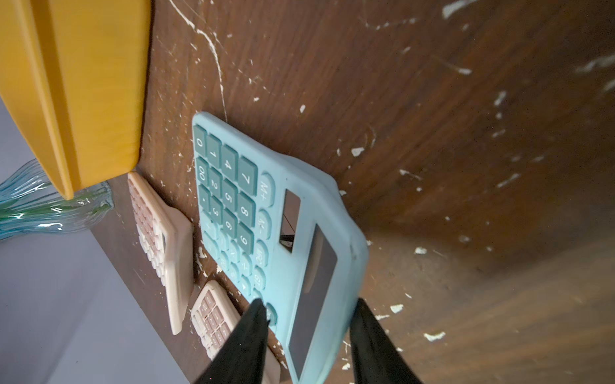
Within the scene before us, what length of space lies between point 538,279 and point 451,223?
1.29 inches

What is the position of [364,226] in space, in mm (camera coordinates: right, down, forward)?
(29, 17, 117)

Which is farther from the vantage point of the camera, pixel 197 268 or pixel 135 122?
pixel 197 268

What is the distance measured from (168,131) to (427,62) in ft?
0.655

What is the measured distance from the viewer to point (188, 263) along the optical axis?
0.232 metres

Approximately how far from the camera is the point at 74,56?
12.7cm

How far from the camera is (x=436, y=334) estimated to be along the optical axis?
11.5 centimetres

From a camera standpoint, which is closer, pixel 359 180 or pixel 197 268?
pixel 359 180

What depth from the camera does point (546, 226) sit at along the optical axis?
0.255 feet

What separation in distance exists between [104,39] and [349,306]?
0.196 meters

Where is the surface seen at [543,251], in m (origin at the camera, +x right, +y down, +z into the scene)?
(0.084, 0.020, 0.081)

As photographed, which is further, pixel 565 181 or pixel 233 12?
pixel 233 12

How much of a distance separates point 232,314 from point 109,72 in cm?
21.2

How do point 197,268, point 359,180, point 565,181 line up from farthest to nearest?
point 197,268 > point 359,180 > point 565,181

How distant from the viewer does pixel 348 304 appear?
8.1 centimetres

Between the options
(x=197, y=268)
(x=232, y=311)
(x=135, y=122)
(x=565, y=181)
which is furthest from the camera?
(x=197, y=268)

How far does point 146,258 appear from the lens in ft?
1.201

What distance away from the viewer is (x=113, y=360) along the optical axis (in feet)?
1.730

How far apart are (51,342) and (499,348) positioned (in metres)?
0.802

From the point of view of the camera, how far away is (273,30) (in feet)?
0.352

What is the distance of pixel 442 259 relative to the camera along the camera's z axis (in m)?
0.100

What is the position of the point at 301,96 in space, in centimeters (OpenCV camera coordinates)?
(-0.3, -4.5, 11.1)

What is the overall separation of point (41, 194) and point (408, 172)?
45.1 cm
